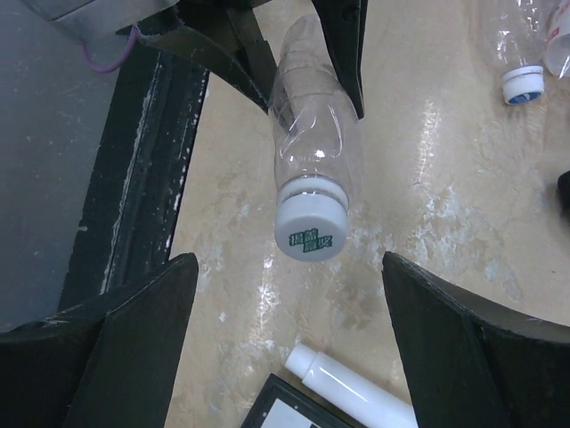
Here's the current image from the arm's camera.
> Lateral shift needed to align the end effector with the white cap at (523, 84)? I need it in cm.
20.0 centimetres to the right.
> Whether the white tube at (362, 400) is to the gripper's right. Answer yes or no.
Yes.
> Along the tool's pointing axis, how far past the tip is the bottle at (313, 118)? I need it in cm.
Around 5.7 centimetres.
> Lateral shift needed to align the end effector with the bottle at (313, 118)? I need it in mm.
11 millimetres to the right.
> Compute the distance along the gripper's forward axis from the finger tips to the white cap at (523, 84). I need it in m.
Around 0.199 metres.
